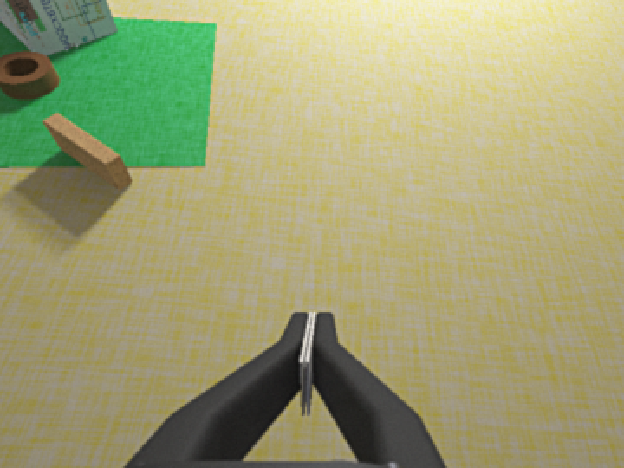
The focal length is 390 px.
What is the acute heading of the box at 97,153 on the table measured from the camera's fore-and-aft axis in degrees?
59°
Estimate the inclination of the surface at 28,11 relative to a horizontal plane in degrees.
90°
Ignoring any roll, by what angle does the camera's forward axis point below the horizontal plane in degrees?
56°
